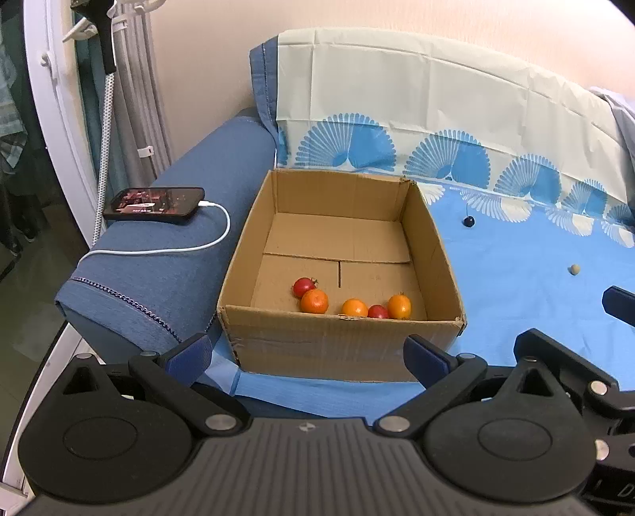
Operator: The blue cloth at (516,278) further away than the patterned sheet at (436,118)?
Robot: no
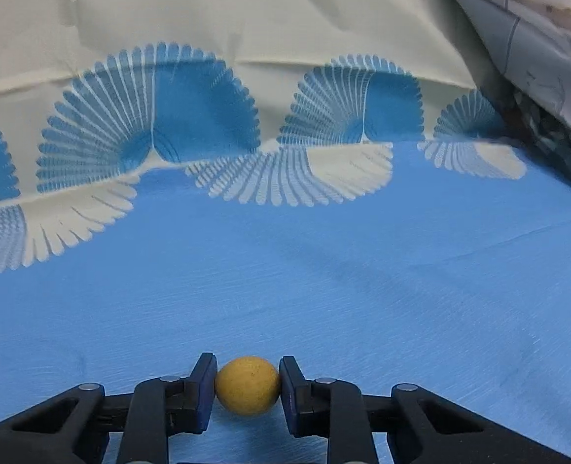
Operator: The small round yellow fruit at (247,386) further away than the blue cloth at (302,291)?
Robot: no
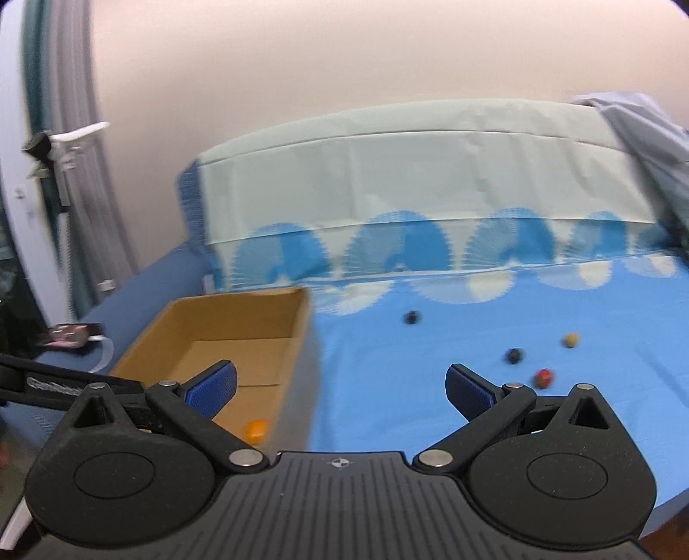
Operator: The red fruit at (543,377) further away than the spot at (256,127)?
Robot: no
